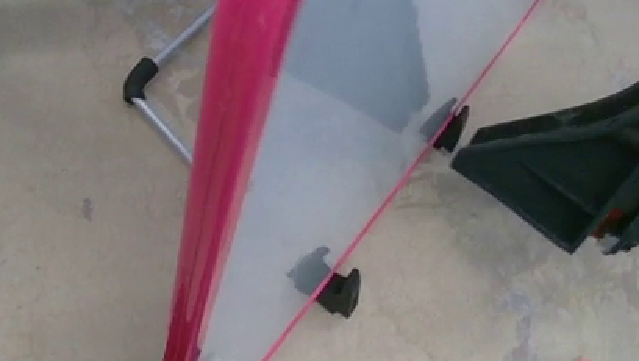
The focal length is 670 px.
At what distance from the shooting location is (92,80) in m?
0.34

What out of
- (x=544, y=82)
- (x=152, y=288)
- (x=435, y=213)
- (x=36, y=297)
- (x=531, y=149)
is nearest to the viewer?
(x=36, y=297)

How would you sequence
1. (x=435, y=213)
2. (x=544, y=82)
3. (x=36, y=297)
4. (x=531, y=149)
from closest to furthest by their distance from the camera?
(x=36, y=297), (x=531, y=149), (x=435, y=213), (x=544, y=82)

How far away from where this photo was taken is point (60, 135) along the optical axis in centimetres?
32.2

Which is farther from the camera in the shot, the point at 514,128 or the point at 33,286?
the point at 514,128

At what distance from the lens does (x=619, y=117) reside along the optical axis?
33.4 centimetres

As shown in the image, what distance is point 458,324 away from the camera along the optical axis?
430 mm

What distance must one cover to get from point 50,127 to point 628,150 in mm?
274

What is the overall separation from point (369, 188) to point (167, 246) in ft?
0.44

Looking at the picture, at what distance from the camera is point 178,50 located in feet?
1.24

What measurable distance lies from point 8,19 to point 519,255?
0.36 m

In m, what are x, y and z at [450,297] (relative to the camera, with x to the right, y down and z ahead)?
(0.082, 0.075, 0.434)

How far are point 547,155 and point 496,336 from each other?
0.485 ft

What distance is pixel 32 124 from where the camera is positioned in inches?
12.42

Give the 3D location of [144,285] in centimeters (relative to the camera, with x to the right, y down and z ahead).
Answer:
(-8.7, 5.1, 32.1)

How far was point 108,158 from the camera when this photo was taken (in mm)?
333

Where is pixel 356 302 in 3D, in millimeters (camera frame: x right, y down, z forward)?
(20, 67, 371)

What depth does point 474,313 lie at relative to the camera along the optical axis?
44.1cm

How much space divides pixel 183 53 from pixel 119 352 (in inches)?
6.72

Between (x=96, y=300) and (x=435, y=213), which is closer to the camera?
(x=96, y=300)

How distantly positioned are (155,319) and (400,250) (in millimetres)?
168

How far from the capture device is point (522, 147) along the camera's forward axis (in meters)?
0.35

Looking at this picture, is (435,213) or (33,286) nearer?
(33,286)
